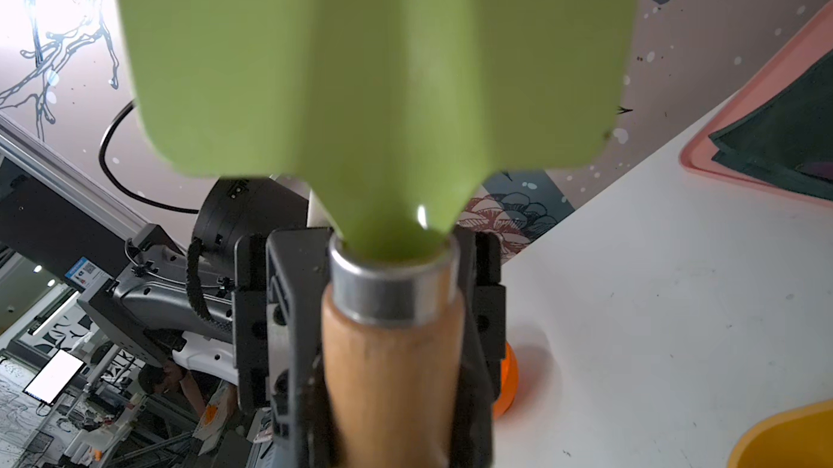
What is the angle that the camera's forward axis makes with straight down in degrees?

67 deg.

